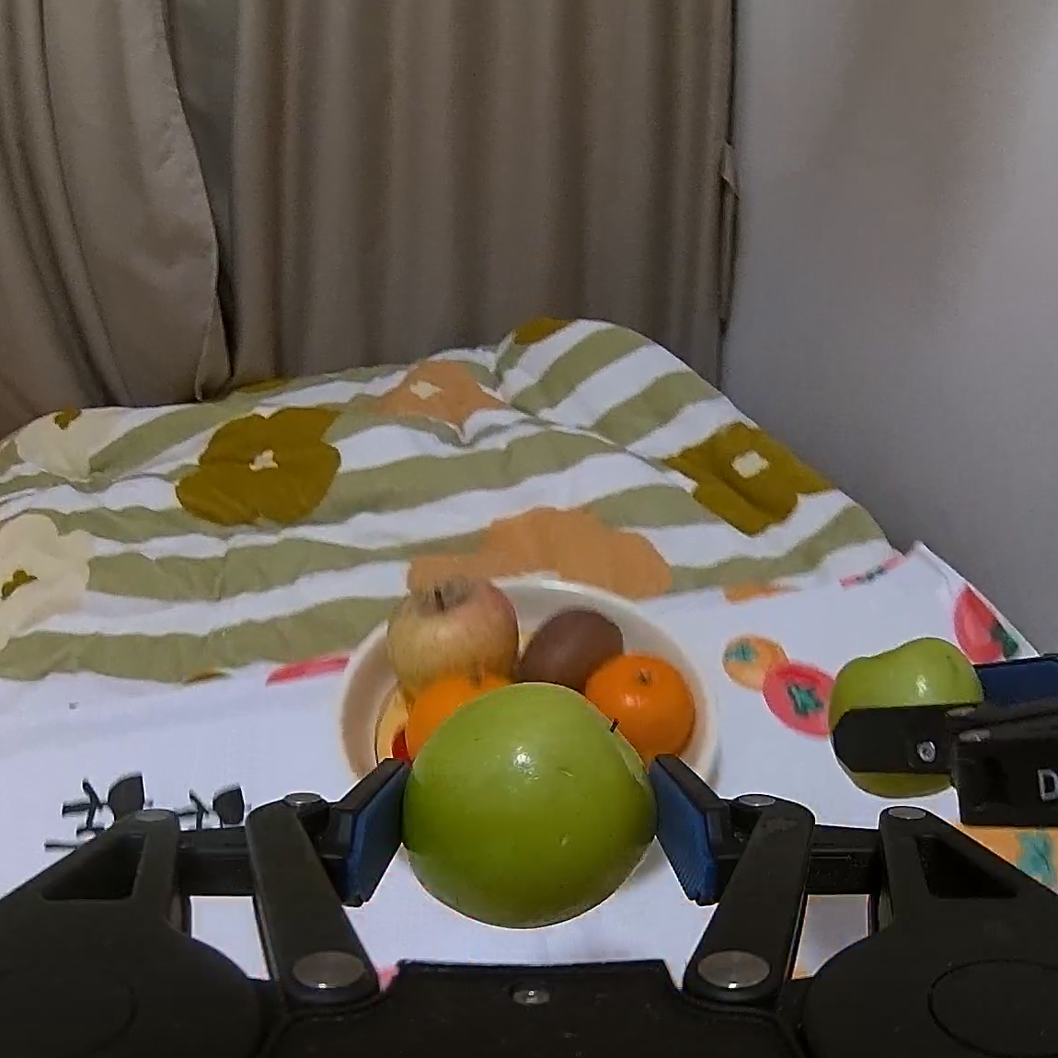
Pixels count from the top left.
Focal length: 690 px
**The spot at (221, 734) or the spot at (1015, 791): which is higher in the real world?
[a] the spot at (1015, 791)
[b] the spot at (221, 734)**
[a]

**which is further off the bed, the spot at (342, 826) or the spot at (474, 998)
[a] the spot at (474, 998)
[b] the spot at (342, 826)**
[a]

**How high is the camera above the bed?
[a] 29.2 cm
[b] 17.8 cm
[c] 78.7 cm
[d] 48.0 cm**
[a]

